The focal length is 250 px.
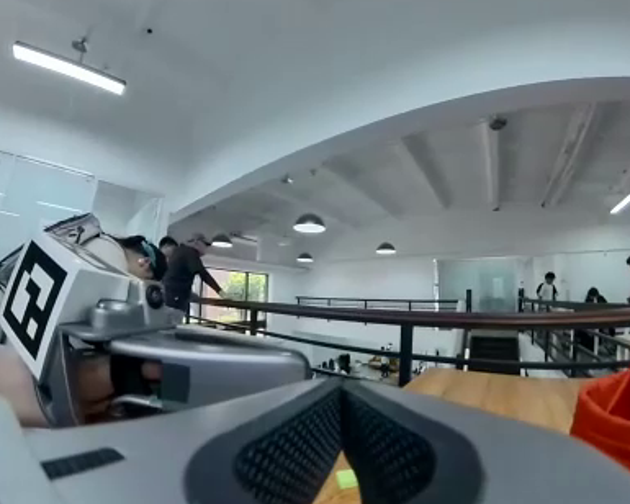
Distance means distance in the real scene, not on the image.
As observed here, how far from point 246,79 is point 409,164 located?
301.4 cm

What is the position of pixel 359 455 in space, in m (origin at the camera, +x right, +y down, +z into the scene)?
(0.016, 0.084, 0.082)

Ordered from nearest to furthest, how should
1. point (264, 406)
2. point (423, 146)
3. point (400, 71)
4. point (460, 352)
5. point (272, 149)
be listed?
point (264, 406) → point (400, 71) → point (272, 149) → point (423, 146) → point (460, 352)

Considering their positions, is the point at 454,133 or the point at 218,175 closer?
the point at 218,175

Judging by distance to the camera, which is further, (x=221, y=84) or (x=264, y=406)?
(x=221, y=84)

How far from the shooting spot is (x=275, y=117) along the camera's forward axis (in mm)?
2106

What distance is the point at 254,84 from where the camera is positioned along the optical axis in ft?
8.06

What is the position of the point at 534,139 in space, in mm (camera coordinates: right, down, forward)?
(3353, -1819, 2796)

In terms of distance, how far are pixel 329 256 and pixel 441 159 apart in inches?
157.59

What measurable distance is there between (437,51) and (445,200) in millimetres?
4828

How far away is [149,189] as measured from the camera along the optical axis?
2990 mm

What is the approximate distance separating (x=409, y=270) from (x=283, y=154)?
4909mm

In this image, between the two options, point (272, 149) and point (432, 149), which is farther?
point (432, 149)

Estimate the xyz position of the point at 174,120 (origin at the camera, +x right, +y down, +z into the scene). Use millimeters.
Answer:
(-1975, -1812, 3032)

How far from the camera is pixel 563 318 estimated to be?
2.312ft

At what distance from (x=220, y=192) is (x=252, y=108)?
0.94 m

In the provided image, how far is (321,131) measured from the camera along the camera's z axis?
1.70 meters

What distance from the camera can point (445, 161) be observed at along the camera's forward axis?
3.94 m

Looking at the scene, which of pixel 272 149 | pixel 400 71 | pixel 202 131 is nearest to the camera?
pixel 400 71

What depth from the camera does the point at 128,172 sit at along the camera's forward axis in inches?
109.27

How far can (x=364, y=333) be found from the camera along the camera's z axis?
610.8 centimetres

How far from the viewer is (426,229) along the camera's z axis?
5874 mm

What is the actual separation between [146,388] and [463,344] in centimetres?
570.4
